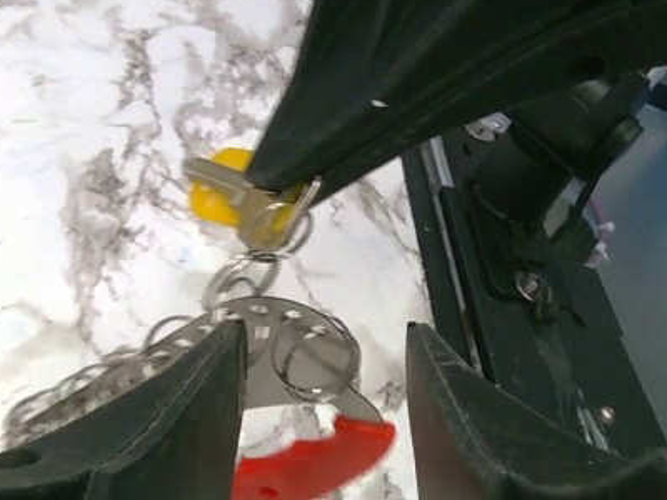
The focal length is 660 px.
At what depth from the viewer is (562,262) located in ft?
1.631

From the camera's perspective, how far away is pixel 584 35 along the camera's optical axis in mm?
135

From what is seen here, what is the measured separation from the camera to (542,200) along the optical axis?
1.561 ft

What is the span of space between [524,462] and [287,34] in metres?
0.549

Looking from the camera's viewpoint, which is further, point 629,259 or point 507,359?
point 629,259

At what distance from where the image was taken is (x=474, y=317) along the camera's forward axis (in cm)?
42.4

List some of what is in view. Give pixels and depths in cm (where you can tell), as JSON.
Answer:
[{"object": "keyring", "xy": [302, 360]}, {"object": "yellow-headed key", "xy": [232, 200], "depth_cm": 17.2}]

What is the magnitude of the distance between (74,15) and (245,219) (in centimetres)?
37.6

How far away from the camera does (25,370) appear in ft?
0.928

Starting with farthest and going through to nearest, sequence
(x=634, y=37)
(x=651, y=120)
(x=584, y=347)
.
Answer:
(x=651, y=120) > (x=584, y=347) > (x=634, y=37)

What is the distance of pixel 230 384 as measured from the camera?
12.8 centimetres

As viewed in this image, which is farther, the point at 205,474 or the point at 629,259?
the point at 629,259

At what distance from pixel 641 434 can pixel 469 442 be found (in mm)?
383

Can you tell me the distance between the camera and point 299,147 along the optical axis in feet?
0.506

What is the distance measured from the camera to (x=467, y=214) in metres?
0.485

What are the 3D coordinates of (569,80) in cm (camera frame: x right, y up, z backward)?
(5.3, 3.8, -14.6)

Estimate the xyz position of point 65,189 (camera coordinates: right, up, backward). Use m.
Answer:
(-0.145, 0.033, -0.359)
